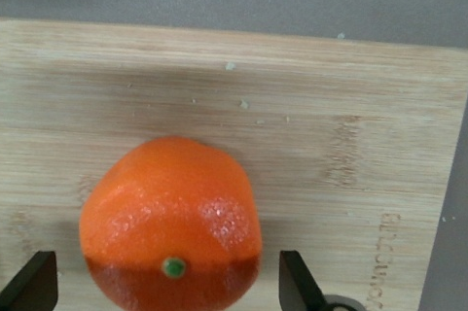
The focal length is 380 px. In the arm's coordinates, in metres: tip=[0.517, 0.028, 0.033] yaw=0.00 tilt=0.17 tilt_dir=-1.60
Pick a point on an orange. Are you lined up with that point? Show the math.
Orange: at (170, 224)
Where the gripper would land: (169, 259)
Offset right in the picture ~ 0.003 m
Offset up in the picture ~ 0.033 m
Picture right, in the arm's axes = (cos(yaw), sin(yaw)) = (cos(0.00), sin(0.00)) = (1.000, 0.000)
Picture up, in the arm's axes = (-sin(yaw), cos(yaw)) = (0.000, 1.000)
Move = offset right * picture right + offset up * picture up = 0.003 * (1.000, 0.000) + 0.033 * (0.000, 1.000) = (0.003, 0.033) m
New position = tip + move = (0.517, 0.028) + (0.003, 0.033) = (0.520, 0.061) m
Length of the move = sqrt(0.003**2 + 0.033**2) = 0.033 m
Lined up (within 0.02 m)? 0.033 >= 0.02, so no
